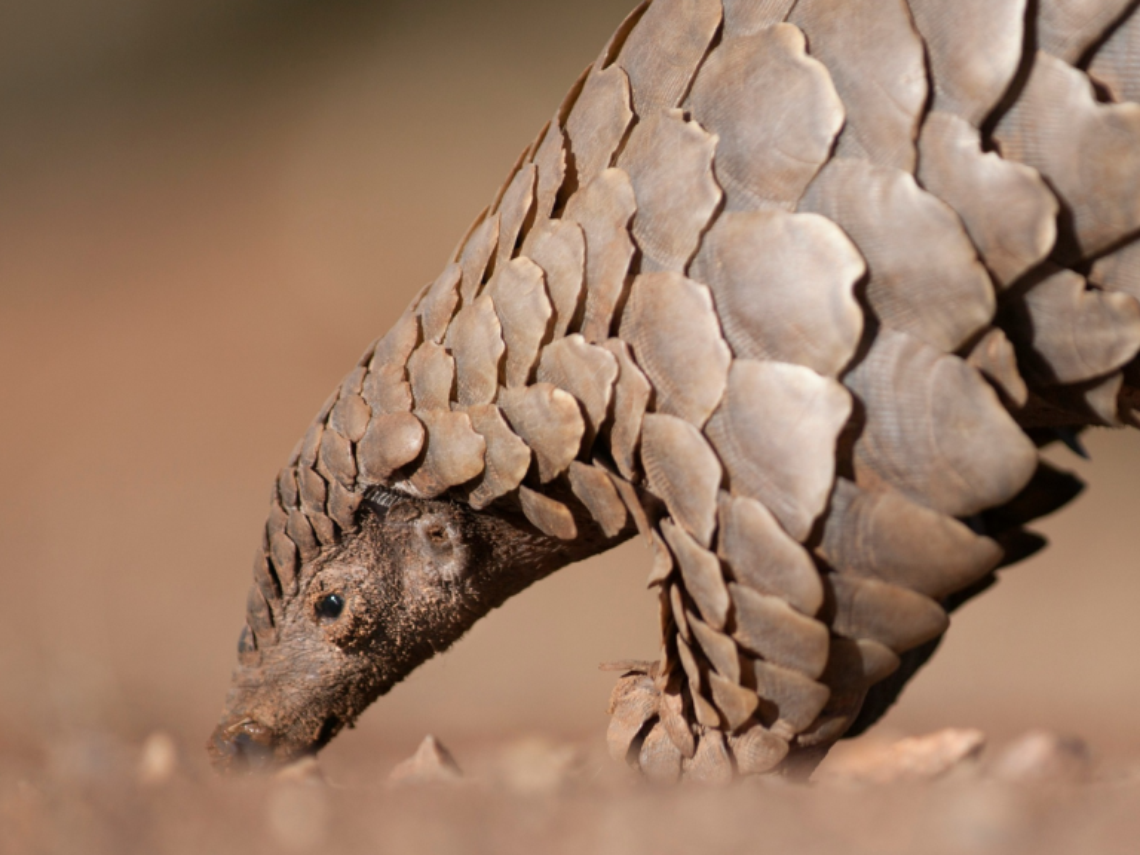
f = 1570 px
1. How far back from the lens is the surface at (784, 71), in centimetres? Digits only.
21.9
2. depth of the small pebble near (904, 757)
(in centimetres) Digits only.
35.7
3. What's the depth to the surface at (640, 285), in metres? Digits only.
0.227
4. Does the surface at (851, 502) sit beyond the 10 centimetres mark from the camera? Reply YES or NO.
YES
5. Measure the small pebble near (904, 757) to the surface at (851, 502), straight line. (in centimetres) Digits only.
15.4
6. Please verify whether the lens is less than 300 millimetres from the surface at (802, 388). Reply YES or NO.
YES
